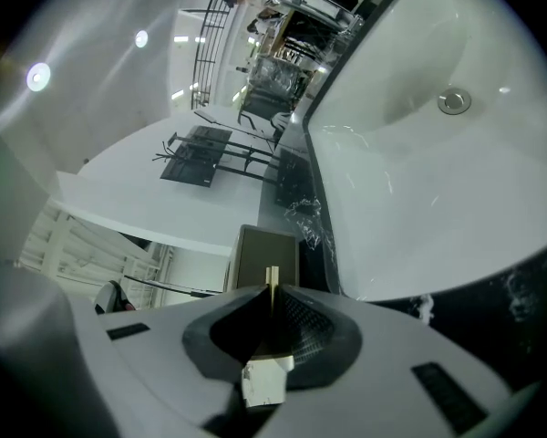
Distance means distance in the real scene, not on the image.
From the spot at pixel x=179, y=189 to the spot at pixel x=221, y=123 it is 1.76 m.
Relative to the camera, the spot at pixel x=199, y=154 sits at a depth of 1.60 m.
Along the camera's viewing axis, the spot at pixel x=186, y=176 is 1.51 m out.
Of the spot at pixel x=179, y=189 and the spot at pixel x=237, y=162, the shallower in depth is the spot at pixel x=179, y=189.
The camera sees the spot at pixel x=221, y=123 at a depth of 2.38 m.
